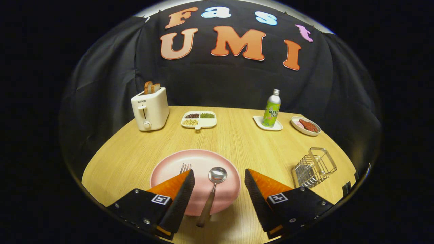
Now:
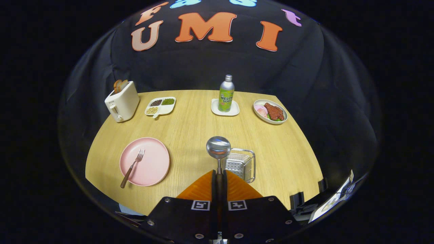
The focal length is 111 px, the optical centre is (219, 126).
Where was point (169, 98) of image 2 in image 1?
[207, 113]
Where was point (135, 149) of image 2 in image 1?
[177, 162]
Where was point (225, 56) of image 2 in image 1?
[258, 75]
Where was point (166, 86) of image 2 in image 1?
[196, 103]
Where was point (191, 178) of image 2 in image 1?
hidden
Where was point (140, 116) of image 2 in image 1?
[174, 128]
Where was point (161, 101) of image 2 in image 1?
[198, 114]
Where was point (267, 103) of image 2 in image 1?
[300, 119]
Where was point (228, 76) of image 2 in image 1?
[276, 90]
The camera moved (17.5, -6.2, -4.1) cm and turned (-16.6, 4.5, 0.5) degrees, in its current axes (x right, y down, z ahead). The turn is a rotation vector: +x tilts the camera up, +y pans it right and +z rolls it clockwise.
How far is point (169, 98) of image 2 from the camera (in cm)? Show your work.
Match in image 1: (207, 113)
Lens distortion: too large to triangulate
Depth by eye ≈ 56.2 cm
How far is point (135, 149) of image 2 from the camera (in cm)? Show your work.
Match in image 1: (177, 162)
Lens distortion: too large to triangulate
Depth by eye ≈ 31.9 cm
